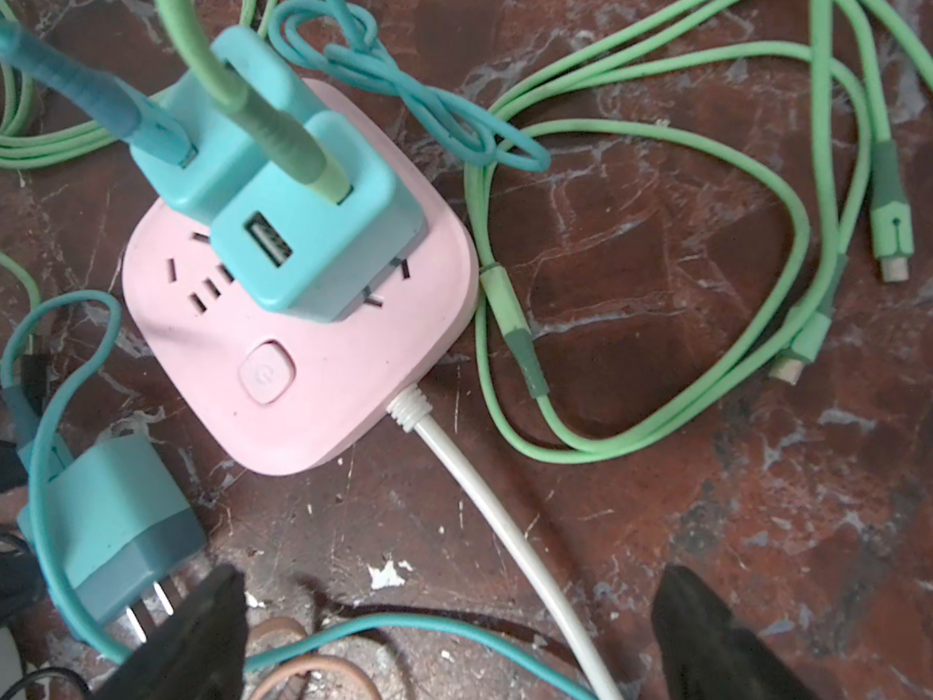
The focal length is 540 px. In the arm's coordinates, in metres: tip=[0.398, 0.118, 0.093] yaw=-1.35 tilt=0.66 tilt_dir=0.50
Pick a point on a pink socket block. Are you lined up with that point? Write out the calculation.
Pink socket block: at (285, 384)
Spot straight below the gripper: (486, 503)
Offset right in the picture: about -0.057 m
Offset up in the picture: about 0.032 m
Picture right, in the arm's axes = (cos(yaw), sin(yaw)) = (cos(-1.35), sin(-1.35)) = (0.219, -0.976)
Picture up, in the arm's axes = (-sin(yaw), cos(yaw)) = (0.976, 0.219)
Move = offset right * picture right + offset up * picture up = -0.057 * (0.219, -0.976) + 0.032 * (0.976, 0.219) = (0.019, 0.063) m
Target = tip + move = (0.398, 0.118) + (0.019, 0.063) = (0.417, 0.181) m
Distance to move = sqrt(0.019^2 + 0.063^2) = 0.066 m
Lined up (within 0.02 m)? 0.066 >= 0.02, so no
